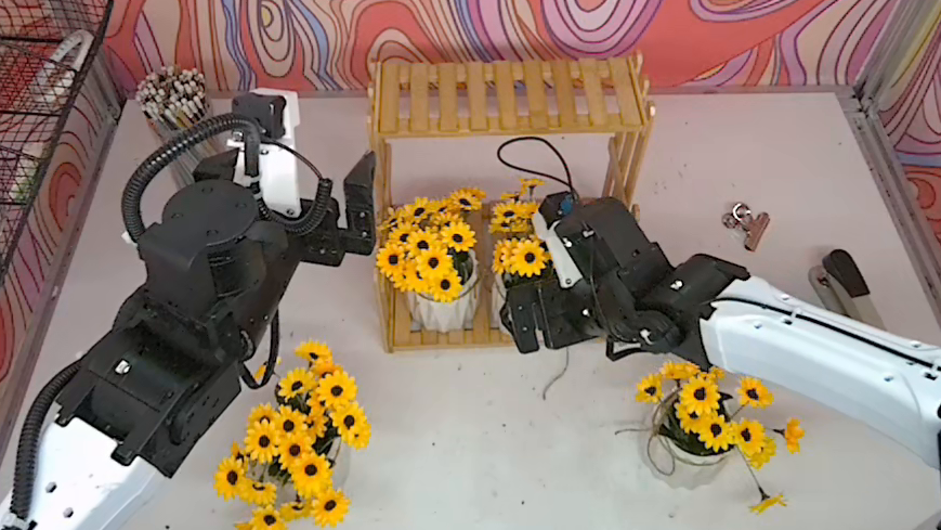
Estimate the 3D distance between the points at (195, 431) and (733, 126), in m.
0.951
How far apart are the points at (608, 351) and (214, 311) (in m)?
0.403
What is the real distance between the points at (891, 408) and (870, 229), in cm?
65.9
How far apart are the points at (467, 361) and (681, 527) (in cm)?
29.0
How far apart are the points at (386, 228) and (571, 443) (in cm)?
31.9
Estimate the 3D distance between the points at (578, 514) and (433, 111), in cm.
45.2
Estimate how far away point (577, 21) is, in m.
1.179
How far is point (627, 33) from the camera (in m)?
1.202
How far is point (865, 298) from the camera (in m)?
0.956
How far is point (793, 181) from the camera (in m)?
1.127
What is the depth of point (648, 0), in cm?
115.3
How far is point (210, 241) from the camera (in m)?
0.468
